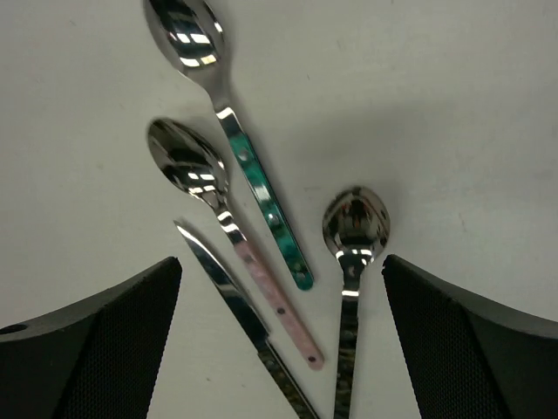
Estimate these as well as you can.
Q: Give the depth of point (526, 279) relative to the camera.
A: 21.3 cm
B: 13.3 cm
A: A
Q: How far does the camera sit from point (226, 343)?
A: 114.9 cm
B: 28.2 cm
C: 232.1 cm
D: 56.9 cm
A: B
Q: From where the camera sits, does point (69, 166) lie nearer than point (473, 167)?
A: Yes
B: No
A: B
